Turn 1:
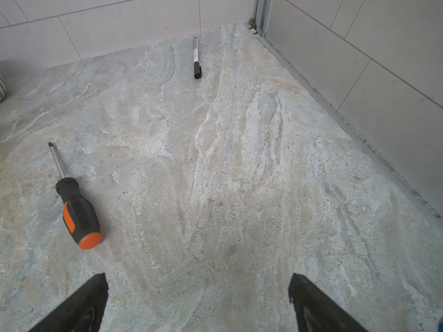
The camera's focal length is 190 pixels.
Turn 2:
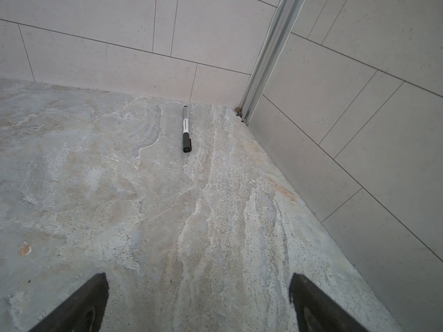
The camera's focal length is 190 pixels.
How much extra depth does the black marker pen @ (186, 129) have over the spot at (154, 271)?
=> 17.0 cm.
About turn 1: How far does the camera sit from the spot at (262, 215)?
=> 21.2 cm.
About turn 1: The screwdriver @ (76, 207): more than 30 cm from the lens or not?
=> No.
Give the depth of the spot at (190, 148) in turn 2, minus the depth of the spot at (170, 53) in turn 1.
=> -10.6 cm.
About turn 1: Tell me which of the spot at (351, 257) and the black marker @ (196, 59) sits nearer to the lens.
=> The spot at (351, 257).
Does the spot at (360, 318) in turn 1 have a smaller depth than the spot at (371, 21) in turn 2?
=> Yes.
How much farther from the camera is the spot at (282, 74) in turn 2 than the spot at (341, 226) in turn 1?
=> 20.1 cm.
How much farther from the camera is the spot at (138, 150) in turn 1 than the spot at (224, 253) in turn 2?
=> 6.2 cm.
